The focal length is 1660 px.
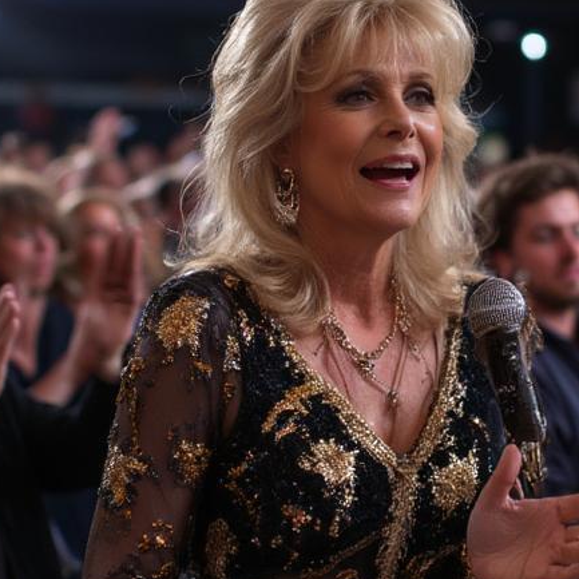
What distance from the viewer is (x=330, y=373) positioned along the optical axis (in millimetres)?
1630

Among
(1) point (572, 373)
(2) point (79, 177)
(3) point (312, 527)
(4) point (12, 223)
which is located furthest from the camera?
(2) point (79, 177)

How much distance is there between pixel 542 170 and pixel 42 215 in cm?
142

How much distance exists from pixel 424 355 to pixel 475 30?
1.84 feet

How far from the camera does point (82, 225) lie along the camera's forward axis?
407 centimetres

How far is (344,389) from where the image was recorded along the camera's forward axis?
1623mm

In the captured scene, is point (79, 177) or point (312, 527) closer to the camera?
point (312, 527)

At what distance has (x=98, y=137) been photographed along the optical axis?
247 inches

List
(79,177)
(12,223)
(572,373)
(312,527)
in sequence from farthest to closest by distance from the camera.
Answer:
(79,177)
(12,223)
(572,373)
(312,527)

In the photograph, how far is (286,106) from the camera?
5.39 ft

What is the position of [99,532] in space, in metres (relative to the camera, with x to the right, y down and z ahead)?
(-0.17, 0.22, 1.52)

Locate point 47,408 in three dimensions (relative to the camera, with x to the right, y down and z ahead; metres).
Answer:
(-0.38, 0.19, 2.61)

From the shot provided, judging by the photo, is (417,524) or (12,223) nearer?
(417,524)

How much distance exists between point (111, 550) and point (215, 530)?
0.12 metres

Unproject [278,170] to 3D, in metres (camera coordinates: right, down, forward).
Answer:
(-0.01, -0.12, 1.69)

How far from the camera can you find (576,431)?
2.75 m

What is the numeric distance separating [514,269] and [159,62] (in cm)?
1544

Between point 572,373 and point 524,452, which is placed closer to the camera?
point 524,452

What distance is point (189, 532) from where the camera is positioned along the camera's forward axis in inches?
61.2

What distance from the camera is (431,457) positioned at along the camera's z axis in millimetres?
1604

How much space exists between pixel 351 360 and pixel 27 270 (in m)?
2.30

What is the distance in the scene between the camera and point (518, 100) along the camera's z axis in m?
17.7

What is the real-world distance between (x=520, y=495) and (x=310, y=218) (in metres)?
0.35
